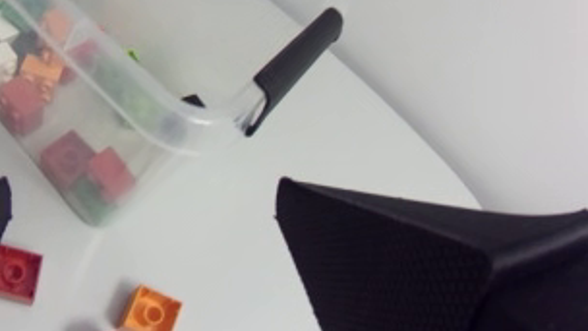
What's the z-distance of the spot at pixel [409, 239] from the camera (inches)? 2.6 inches.
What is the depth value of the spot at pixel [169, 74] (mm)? Depth: 369 millimeters.
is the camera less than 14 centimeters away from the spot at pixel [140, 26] no
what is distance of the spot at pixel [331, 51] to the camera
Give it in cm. Maybe 60.9 centimeters.
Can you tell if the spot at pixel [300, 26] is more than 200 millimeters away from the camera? yes
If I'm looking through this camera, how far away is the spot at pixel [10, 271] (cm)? 22.7 centimeters.
